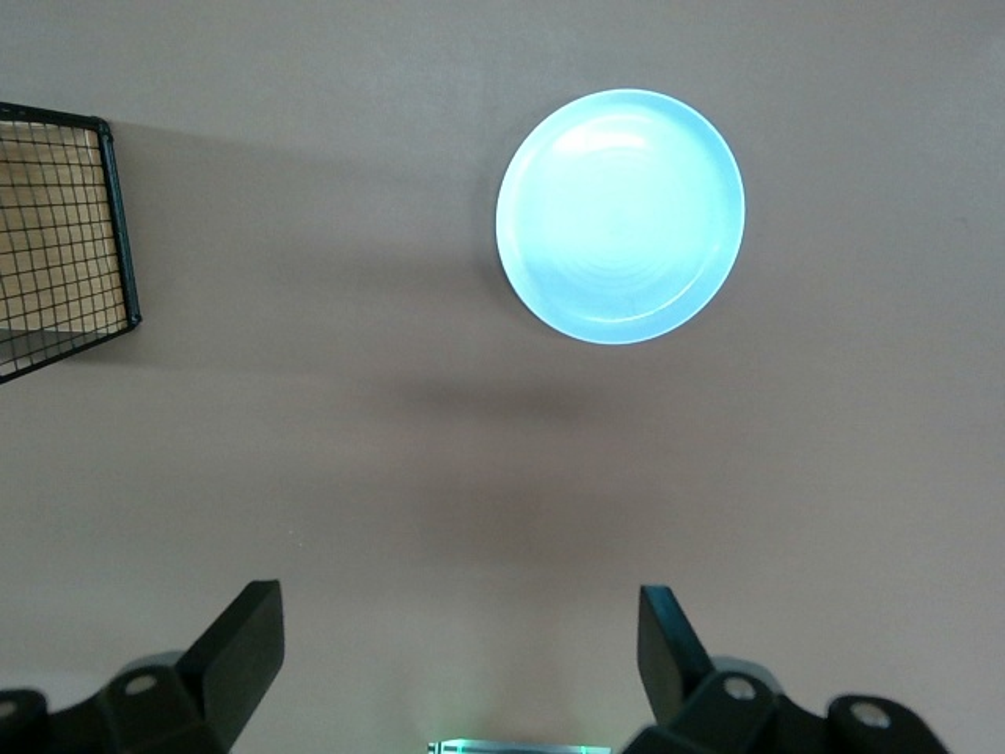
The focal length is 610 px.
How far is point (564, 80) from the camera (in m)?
0.439
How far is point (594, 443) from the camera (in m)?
0.530
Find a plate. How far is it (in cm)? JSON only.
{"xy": [619, 211], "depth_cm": 46.7}
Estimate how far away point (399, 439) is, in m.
0.528
